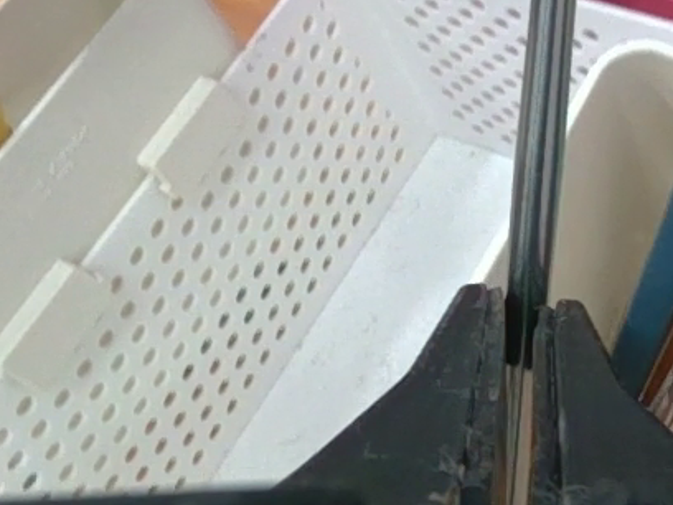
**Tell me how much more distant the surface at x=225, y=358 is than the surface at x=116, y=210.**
48 mm

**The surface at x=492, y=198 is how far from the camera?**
360 mm

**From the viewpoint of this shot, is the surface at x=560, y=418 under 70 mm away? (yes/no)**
no

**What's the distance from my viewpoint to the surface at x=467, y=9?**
297 mm

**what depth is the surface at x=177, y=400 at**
325 mm

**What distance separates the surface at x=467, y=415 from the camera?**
102 mm

